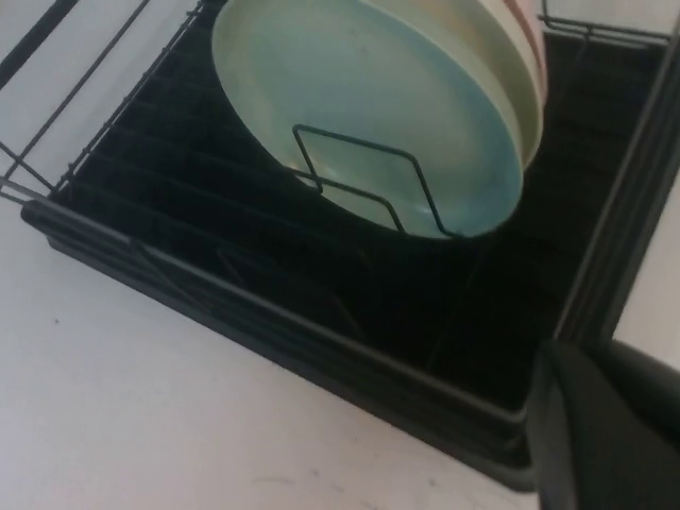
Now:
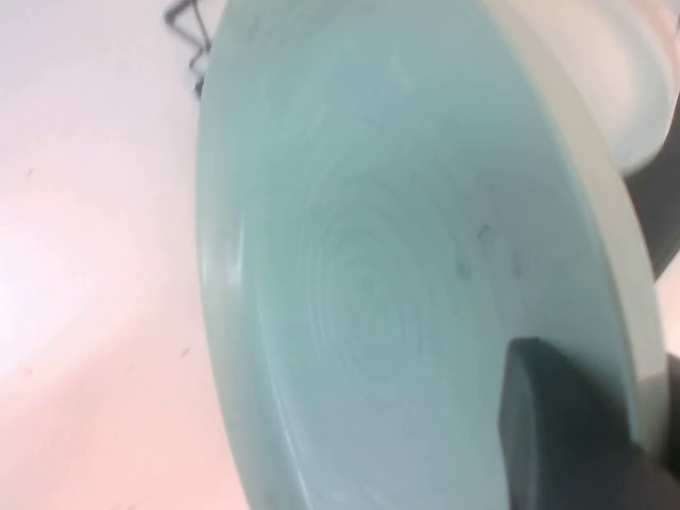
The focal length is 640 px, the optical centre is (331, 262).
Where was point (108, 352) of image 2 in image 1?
out of view
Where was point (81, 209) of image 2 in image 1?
out of view
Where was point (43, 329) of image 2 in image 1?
out of view
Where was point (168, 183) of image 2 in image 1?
[17, 333]
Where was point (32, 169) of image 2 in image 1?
out of view
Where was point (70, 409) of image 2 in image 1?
out of view
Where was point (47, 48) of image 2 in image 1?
out of view
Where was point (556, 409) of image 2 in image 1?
on the gripper
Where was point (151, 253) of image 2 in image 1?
[0, 425]
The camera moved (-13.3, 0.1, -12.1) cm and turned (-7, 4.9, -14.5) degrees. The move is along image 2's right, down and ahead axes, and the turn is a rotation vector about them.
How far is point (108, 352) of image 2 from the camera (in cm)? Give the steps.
Match in image 1: out of view, so can't triangulate
Estimated depth ≈ 53.9 cm
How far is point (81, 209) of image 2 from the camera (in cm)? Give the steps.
Match in image 1: out of view, so can't triangulate
Estimated depth ≈ 60.0 cm
